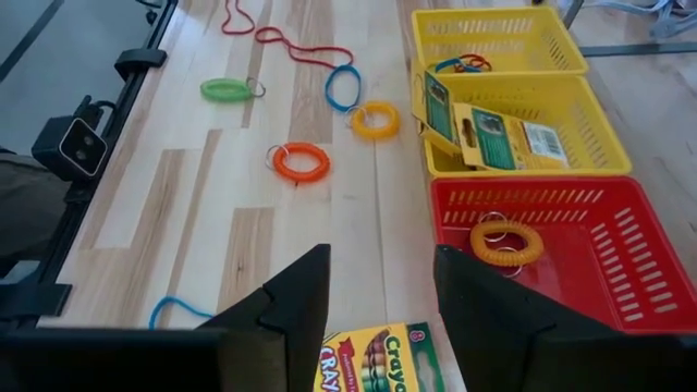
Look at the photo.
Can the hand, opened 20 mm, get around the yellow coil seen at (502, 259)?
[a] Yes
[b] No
b
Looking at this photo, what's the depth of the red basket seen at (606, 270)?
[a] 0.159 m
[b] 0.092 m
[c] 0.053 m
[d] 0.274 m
d
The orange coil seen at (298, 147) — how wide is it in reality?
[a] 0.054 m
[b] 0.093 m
a
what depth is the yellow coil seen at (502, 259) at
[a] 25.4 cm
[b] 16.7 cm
a
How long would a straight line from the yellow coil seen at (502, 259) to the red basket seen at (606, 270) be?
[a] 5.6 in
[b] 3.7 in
b
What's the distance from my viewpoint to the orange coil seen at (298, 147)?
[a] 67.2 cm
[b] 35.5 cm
b
